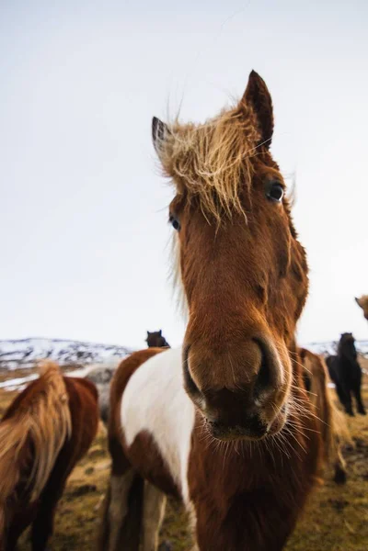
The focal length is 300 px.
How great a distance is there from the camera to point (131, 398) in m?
3.42

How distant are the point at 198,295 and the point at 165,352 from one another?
2.52m

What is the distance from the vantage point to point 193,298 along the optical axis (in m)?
1.30

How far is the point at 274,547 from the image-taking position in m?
1.52

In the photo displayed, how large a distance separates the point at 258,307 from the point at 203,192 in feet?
2.07

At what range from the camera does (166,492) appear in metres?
2.79

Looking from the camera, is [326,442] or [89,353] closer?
[326,442]

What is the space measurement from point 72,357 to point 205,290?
197 feet

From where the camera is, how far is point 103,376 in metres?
8.74

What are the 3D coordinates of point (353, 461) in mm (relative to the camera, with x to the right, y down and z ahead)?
(3057, 3355, 5336)

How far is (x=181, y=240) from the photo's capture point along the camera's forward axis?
65.6 inches

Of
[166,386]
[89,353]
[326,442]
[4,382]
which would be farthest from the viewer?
[89,353]

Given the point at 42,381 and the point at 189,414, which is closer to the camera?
the point at 189,414

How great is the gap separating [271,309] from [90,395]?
168 inches

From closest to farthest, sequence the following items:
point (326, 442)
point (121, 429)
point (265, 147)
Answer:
1. point (265, 147)
2. point (326, 442)
3. point (121, 429)

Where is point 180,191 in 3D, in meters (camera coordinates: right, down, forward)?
(-0.02, -0.46, 1.63)

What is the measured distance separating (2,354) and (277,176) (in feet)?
230

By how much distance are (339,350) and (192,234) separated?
9426 millimetres

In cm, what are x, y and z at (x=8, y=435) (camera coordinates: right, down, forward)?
(-161, 147, 271)

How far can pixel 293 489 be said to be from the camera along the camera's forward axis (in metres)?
1.54

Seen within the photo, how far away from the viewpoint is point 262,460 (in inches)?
57.9

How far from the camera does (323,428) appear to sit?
2.27 metres

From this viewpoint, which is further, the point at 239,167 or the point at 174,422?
the point at 174,422
